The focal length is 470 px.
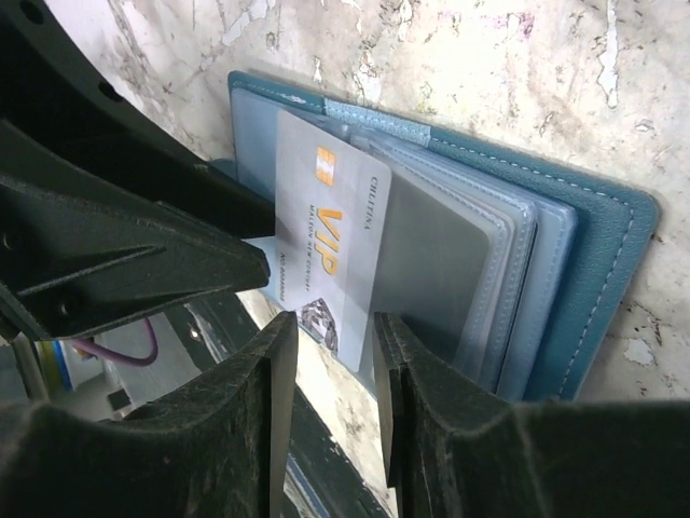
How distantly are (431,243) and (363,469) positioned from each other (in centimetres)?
13.8

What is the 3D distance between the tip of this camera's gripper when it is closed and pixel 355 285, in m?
0.014

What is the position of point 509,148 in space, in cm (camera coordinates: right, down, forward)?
(4.0, -2.7, 11.2)

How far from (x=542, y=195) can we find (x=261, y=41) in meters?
0.129

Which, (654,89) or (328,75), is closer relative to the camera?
(654,89)

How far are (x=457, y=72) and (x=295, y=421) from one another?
0.207 meters

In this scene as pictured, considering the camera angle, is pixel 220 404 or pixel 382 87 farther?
pixel 382 87

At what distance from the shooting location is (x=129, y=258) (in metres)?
0.155

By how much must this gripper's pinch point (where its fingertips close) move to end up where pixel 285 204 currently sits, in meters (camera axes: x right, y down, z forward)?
(-0.020, -0.040, 0.026)

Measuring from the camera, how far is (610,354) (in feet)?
0.347

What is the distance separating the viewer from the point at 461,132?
0.397ft

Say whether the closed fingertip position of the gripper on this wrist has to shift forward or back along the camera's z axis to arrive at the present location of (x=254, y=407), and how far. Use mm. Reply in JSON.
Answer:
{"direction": "back", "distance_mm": 63}

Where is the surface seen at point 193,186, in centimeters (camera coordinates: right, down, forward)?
(-5.7, -2.8, 17.9)

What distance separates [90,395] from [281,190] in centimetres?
232.9

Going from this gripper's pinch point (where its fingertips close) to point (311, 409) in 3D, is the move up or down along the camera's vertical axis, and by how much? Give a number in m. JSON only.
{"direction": "down", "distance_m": 0.059}

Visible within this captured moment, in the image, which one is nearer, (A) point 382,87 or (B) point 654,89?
(B) point 654,89

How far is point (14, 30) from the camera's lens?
15.1cm

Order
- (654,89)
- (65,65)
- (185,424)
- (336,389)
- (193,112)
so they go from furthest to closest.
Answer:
(193,112)
(336,389)
(65,65)
(654,89)
(185,424)

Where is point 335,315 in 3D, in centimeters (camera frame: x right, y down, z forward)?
(-0.3, 2.1, 17.3)

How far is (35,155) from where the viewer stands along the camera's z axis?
13.7 cm

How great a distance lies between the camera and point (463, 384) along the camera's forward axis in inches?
3.41

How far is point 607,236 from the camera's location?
94 mm

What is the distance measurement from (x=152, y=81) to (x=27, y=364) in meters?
2.043

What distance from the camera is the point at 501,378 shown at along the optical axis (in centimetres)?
12.1

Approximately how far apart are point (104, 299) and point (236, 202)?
59 mm

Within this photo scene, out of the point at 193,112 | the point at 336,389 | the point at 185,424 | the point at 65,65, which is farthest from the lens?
the point at 193,112

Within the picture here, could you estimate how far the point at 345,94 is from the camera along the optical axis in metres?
0.152
